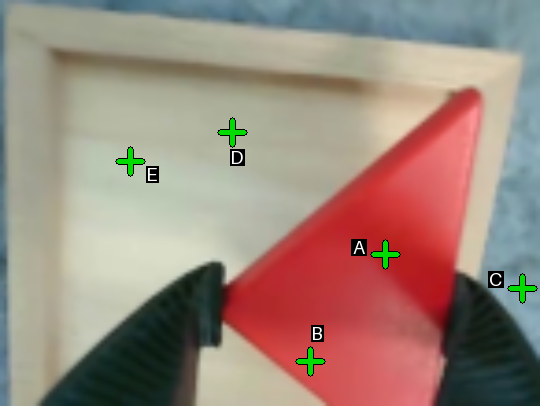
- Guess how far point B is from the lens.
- 11.9 centimeters
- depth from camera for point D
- 13.5 centimeters
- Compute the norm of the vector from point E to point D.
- 2.8 centimeters
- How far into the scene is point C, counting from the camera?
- 14.1 centimeters
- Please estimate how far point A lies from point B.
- 3.0 centimeters
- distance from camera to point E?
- 13.9 centimeters
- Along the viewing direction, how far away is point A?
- 11.1 centimeters
